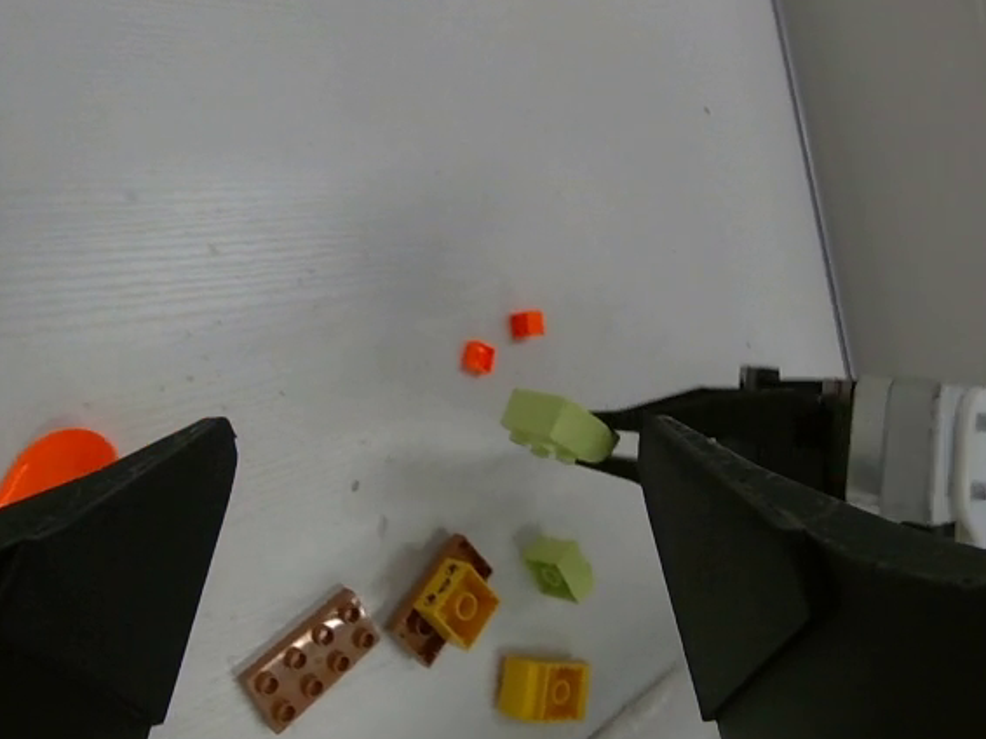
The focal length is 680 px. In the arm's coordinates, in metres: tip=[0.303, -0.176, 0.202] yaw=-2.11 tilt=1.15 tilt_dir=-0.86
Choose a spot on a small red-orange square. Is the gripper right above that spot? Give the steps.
Small red-orange square: pixel (478, 359)
Where the gripper would land: (193, 449)
Error right in the picture ≈ 0.156 m
Error up in the picture ≈ 0.054 m
Picture right, in the arm's axes = (cos(yaw), sin(yaw)) = (cos(-2.11), sin(-2.11)) = (-0.513, -0.858)
Picture up, in the arm's axes = (-sin(yaw), cos(yaw)) = (0.858, -0.513)
Move = error right × picture right + error up × picture up = 0.156 × (-0.513, -0.858) + 0.054 × (0.858, -0.513) = (-0.034, -0.162) m
Target = tip + move = (0.303, -0.176) + (-0.034, -0.162) = (0.269, -0.338) m
Length of the move = √((-0.034)² + (-0.162)²) = 0.166 m
Lined up (within 0.02 m)? 0.166 ≥ 0.02, so no
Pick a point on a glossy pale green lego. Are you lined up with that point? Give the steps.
Glossy pale green lego: pixel (547, 424)
Where the gripper would land: (193, 449)
Error right in the picture ≈ 0.126 m
Error up in the picture ≈ 0.011 m
Picture right, in the arm's axes = (cos(yaw), sin(yaw)) = (cos(-2.11), sin(-2.11)) = (-0.513, -0.858)
Picture up, in the arm's axes = (-sin(yaw), cos(yaw)) = (0.858, -0.513)
Move = error right × picture right + error up × picture up = 0.126 × (-0.513, -0.858) + 0.011 × (0.858, -0.513) = (-0.055, -0.114) m
Target = tip + move = (0.303, -0.176) + (-0.055, -0.114) = (0.248, -0.290) m
Length of the move = √((-0.055)² + (-0.114)²) = 0.127 m
Lined up (within 0.02 m)? 0.127 ≥ 0.02, so no
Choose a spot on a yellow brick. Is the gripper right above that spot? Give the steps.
Yellow brick: pixel (459, 603)
Where the gripper would land: (193, 449)
Error right in the picture ≈ 0.134 m
Error up in the picture ≈ -0.078 m
Picture right, in the arm's axes = (cos(yaw), sin(yaw)) = (cos(-2.11), sin(-2.11)) = (-0.513, -0.858)
Picture up, in the arm's axes = (-sin(yaw), cos(yaw)) = (0.858, -0.513)
Move = error right × picture right + error up × picture up = 0.134 × (-0.513, -0.858) + (-0.078) × (0.858, -0.513) = (-0.136, -0.075) m
Target = tip + move = (0.303, -0.176) + (-0.136, -0.075) = (0.167, -0.251) m
Length of the move = √((-0.136)² + (-0.075)²) = 0.155 m
Lined up (within 0.02 m)? 0.155 ≥ 0.02, so no
